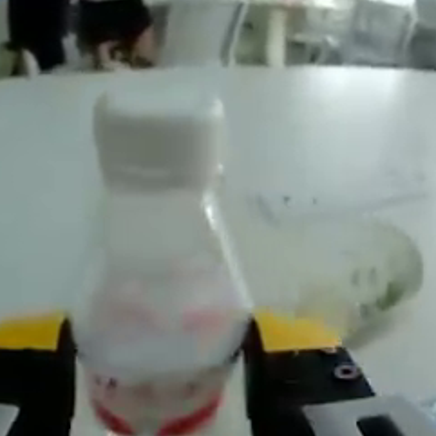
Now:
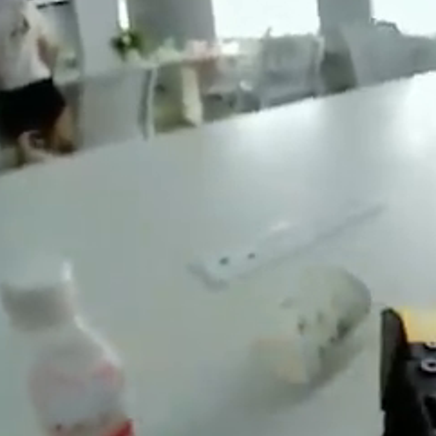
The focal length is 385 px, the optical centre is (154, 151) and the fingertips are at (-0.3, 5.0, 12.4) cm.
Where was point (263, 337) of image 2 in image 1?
[315, 280]
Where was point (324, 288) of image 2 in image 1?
[381, 249]
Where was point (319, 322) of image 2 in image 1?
[371, 280]
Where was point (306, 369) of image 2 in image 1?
[347, 325]
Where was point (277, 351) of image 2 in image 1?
[325, 297]
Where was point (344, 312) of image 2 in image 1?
[395, 277]
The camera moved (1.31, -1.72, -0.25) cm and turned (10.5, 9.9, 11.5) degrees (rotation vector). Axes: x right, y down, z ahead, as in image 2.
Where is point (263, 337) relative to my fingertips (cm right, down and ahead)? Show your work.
Same point in image 1: (315, 280)
Lens distortion: too large to triangulate
Depth ≈ 27.2 cm
Right of the camera ≈ 8.6 cm
Down from the camera ≈ 14.8 cm
From the fingertips = (right, down, depth) - fingertips = (8.6, 14.8, 27.2) - (-0.3, 5.0, 12.4) = (8.9, 9.8, 14.8) cm
Would the fingertips close on that exact spot? no
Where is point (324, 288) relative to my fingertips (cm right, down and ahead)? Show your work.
Same point in image 1: (381, 249)
Lens distortion: too large to triangulate
Depth ≈ 25.5 cm
Right of the camera ≈ 12.7 cm
Down from the camera ≈ 10.3 cm
From the fingertips = (right, down, depth) - fingertips = (12.7, 10.3, 25.5) - (-0.3, 5.0, 12.4) = (13.0, 5.3, 13.1) cm
Would the fingertips close on that exact spot? no
